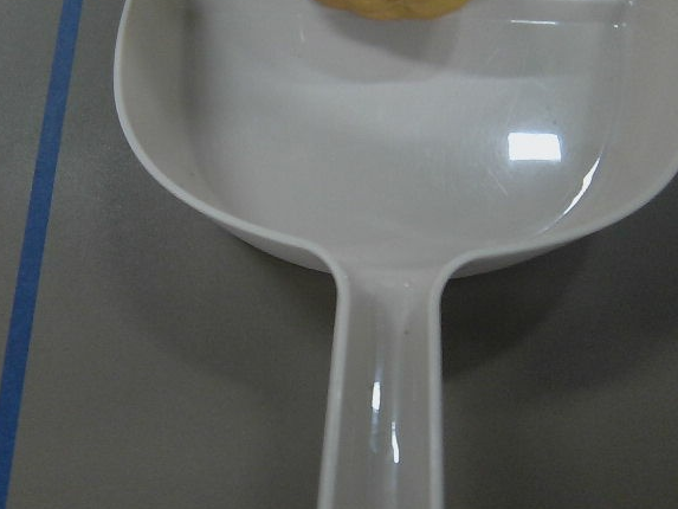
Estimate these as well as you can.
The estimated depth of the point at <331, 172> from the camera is 241 millimetres.
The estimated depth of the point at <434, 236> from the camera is 230 millimetres.
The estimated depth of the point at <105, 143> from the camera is 250 millimetres.
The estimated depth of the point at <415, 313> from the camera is 164 millimetres.
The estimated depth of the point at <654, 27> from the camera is 235 millimetres.
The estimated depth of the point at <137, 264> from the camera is 233 millimetres.
